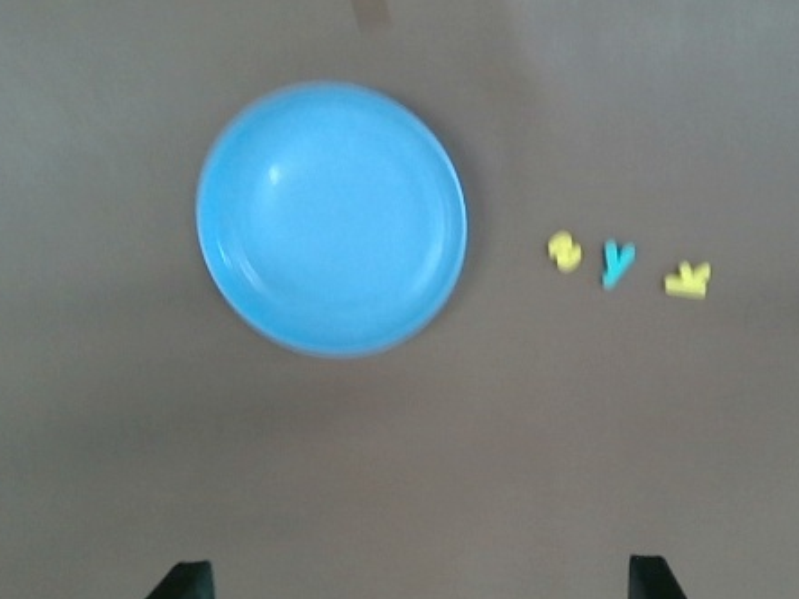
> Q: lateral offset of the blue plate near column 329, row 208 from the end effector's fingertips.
0.097 meters to the left
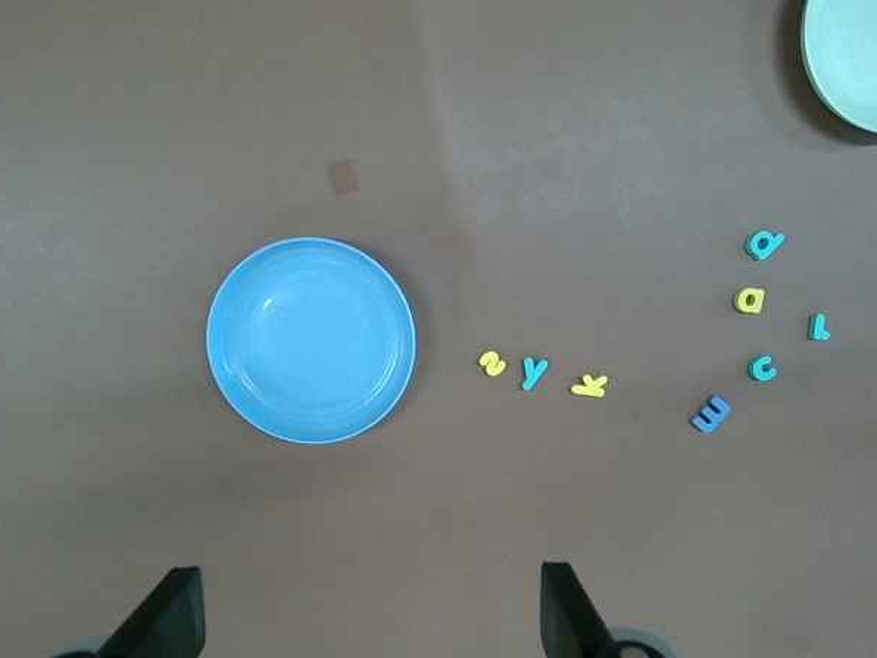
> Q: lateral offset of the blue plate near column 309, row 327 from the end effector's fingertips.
0.090 meters to the left
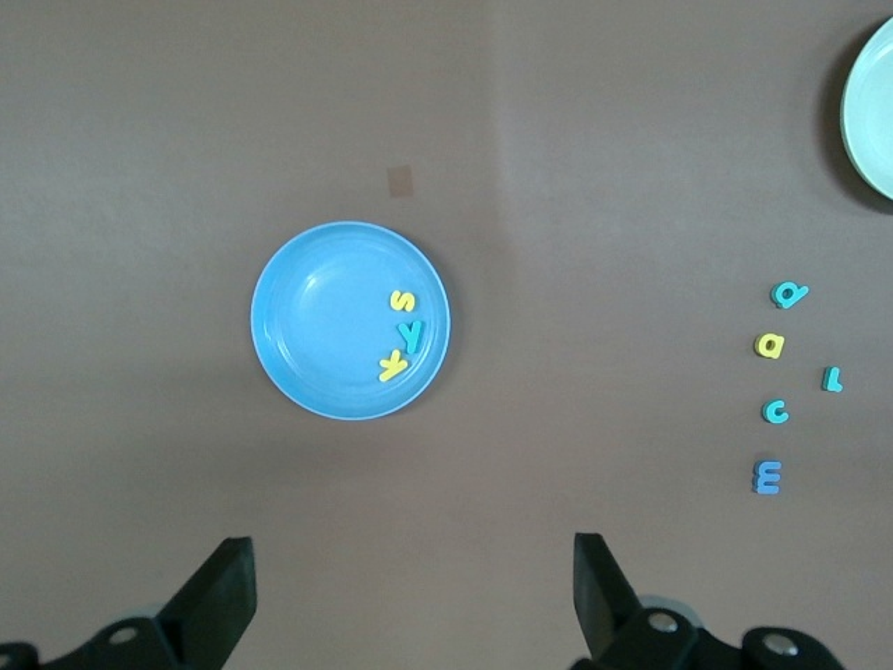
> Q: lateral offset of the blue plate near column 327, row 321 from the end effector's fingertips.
0.118 meters to the left
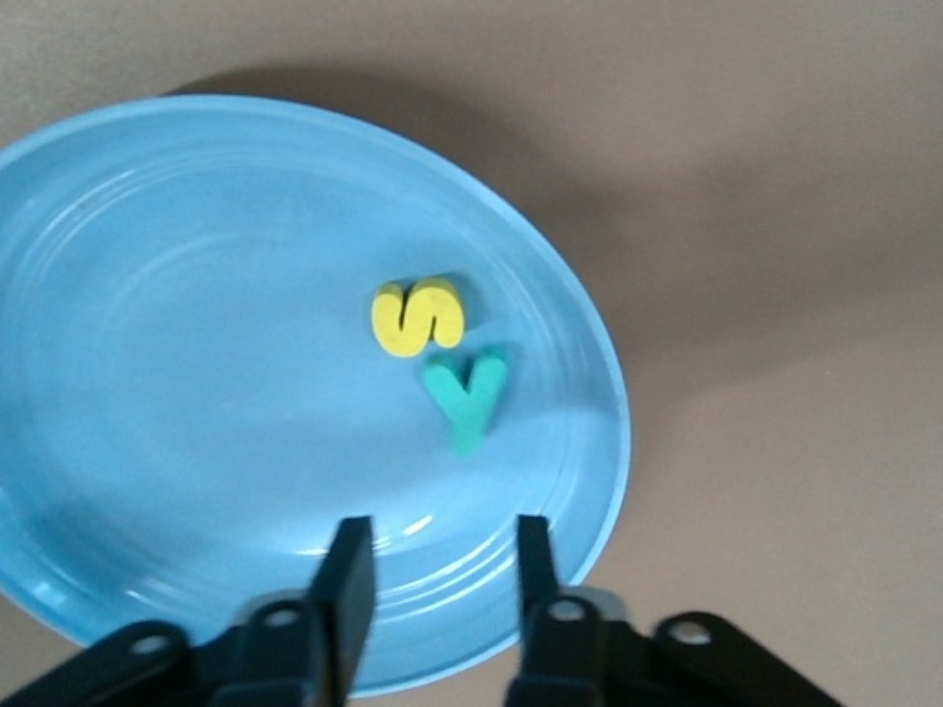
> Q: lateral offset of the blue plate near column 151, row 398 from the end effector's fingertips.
0.090 meters to the left
